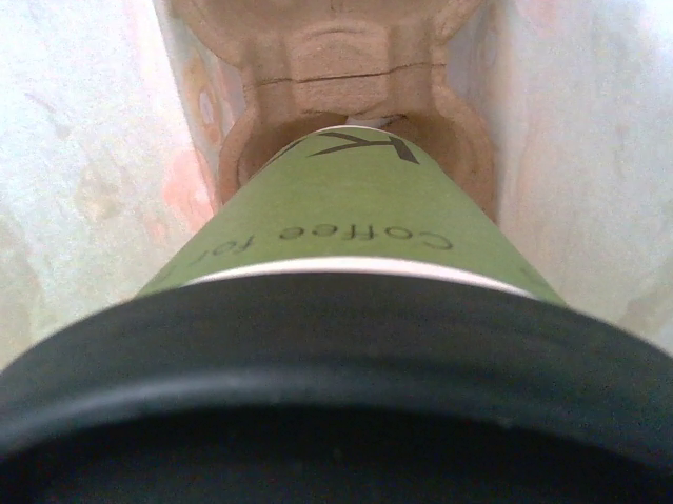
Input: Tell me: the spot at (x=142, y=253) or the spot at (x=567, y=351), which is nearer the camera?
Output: The spot at (x=567, y=351).
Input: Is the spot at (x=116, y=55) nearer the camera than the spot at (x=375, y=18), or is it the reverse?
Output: The spot at (x=375, y=18).
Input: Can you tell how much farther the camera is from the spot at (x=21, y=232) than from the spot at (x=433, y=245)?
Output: 16.9 centimeters.
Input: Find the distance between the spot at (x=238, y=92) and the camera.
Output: 18.8 centimeters.
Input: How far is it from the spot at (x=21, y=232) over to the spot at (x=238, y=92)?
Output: 15.5 centimeters.
